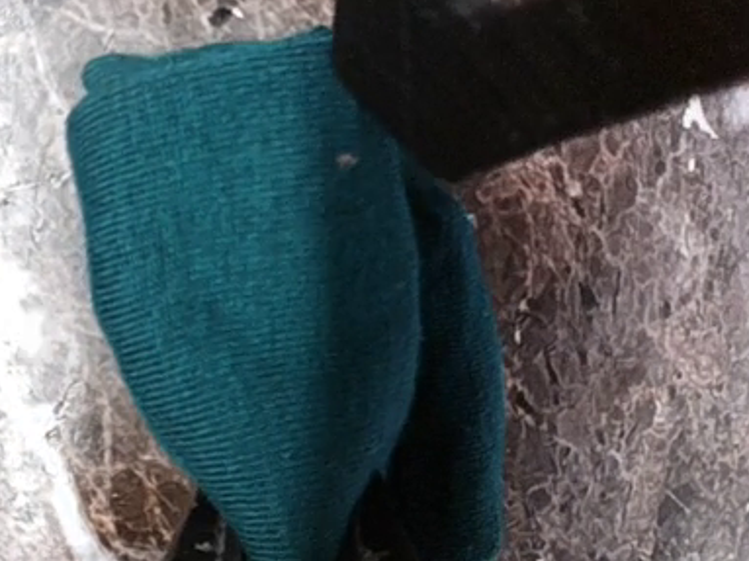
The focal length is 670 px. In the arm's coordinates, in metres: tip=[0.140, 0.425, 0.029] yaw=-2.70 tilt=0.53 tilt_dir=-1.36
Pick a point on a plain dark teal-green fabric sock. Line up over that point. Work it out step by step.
Plain dark teal-green fabric sock: at (290, 298)
Going straight down, the gripper lands at: (290, 504)
Offset right in the image ≈ -0.001 m
Offset up in the image ≈ 0.028 m
Image right, in the arm's axes = (cos(yaw), sin(yaw)) = (cos(-2.70), sin(-2.70)) = (-0.904, -0.427)
Image up, in the arm's axes = (-sin(yaw), cos(yaw)) = (0.427, -0.904)
Move = offset right × image right + offset up × image up = -0.001 × (-0.904, -0.427) + 0.028 × (0.427, -0.904) = (0.013, -0.025) m
New position = tip + move = (0.140, 0.425) + (0.013, -0.025) = (0.153, 0.400) m
Length of the move = √(0.013² + (-0.025)²) = 0.028 m
Lined up to begin with (within 0.02 m)? 0.028 ≥ 0.02, so no
